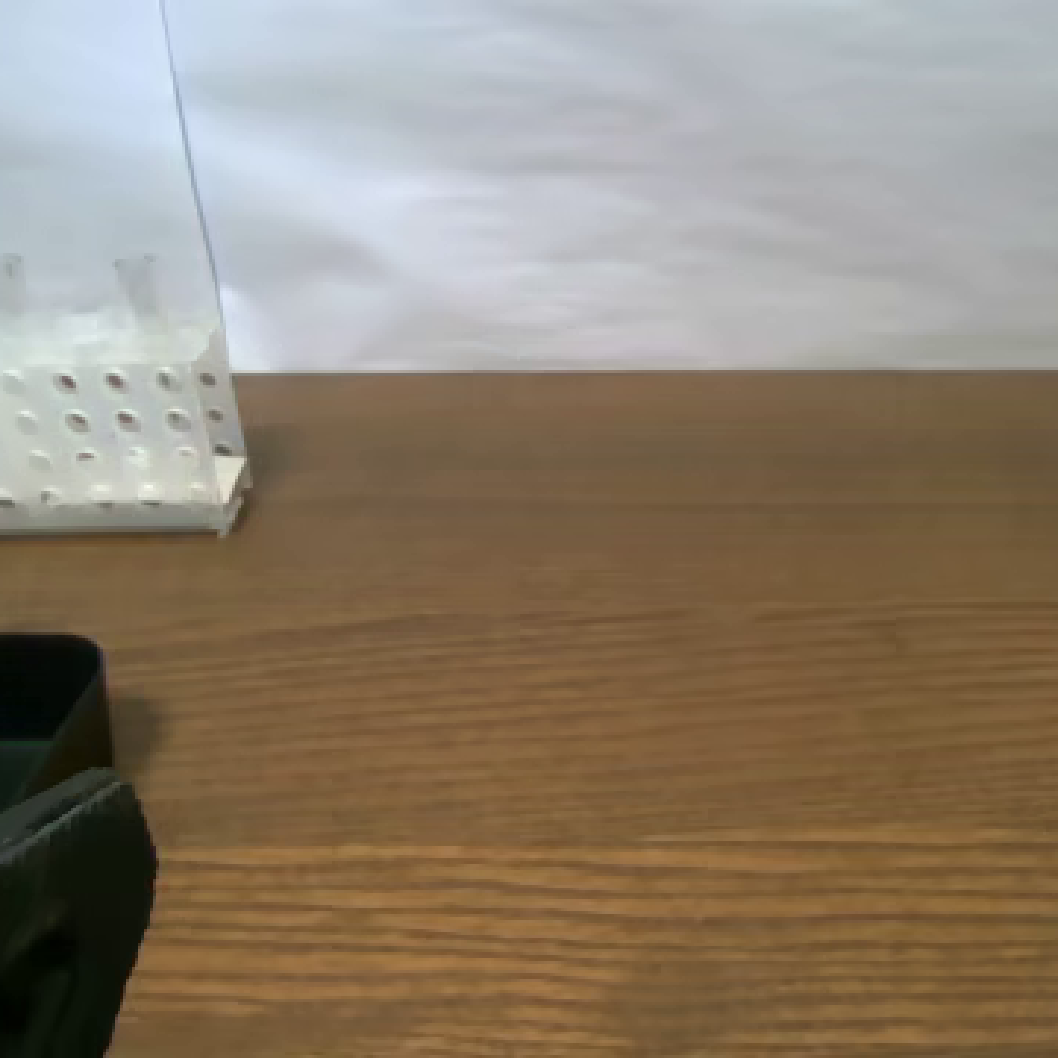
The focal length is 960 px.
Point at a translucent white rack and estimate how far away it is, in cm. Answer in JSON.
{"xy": [4, 421], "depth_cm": 42.3}
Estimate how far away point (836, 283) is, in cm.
61.3
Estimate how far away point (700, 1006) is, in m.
0.264
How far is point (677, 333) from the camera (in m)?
0.625
